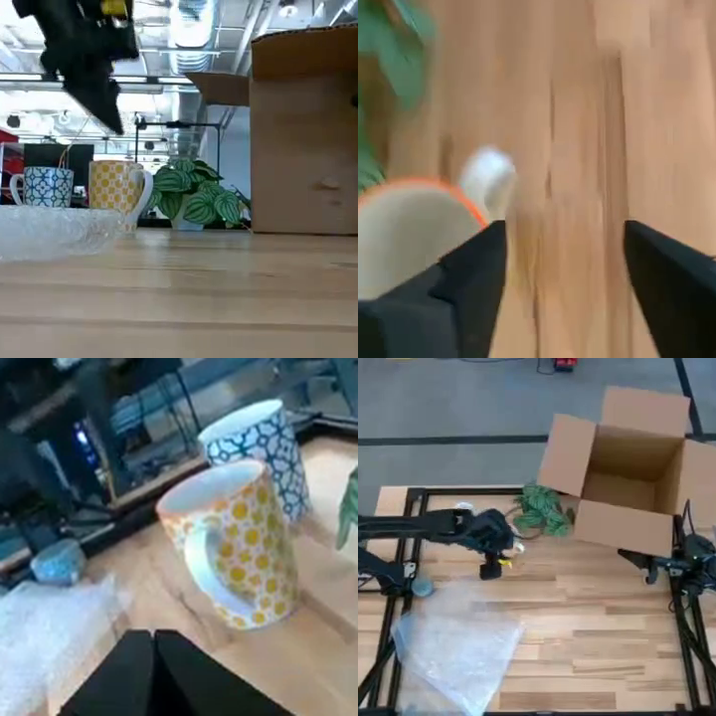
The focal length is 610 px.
Seen from the camera, the point at (4,624) lies at a depth of 62 cm.
Seen from the camera, the point at (117,370) lies at a depth of 44 cm.
Seen from the camera, the point at (211,545) lies at a depth of 42 cm.
